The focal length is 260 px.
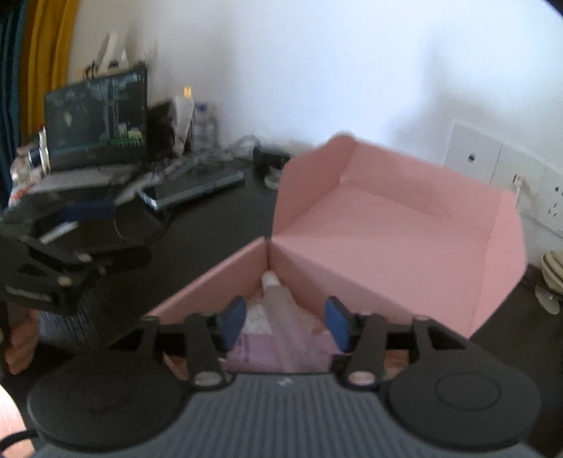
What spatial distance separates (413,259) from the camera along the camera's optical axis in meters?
0.17

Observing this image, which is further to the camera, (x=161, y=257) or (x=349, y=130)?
(x=349, y=130)

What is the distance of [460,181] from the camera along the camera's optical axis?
203mm

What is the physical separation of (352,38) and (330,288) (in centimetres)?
41.8

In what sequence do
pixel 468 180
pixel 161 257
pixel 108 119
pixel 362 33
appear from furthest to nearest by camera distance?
1. pixel 108 119
2. pixel 362 33
3. pixel 161 257
4. pixel 468 180

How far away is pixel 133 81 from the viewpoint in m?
0.45

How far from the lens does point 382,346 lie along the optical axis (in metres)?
0.07

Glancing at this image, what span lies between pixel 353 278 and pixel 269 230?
0.17 meters

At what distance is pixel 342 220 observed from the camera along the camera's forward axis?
0.693 ft

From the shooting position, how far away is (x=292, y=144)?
0.52 m

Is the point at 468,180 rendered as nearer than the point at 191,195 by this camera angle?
Yes

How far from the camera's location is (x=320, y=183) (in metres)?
0.23

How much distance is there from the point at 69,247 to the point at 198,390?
348 mm

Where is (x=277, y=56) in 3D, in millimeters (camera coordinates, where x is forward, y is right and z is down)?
(435, -13, -375)

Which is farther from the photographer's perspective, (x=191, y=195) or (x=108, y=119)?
(x=108, y=119)

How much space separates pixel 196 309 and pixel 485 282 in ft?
0.67

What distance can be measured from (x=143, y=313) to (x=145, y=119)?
50.5 cm

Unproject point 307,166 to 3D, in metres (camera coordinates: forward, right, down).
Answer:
(0.203, 0.019, -0.059)

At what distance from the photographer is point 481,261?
166 millimetres

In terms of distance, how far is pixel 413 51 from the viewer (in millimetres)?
288

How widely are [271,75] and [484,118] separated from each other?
1.356ft

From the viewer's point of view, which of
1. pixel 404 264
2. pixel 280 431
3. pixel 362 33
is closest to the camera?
pixel 280 431

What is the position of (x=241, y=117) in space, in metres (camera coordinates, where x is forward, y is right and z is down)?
(0.567, -0.100, -0.292)
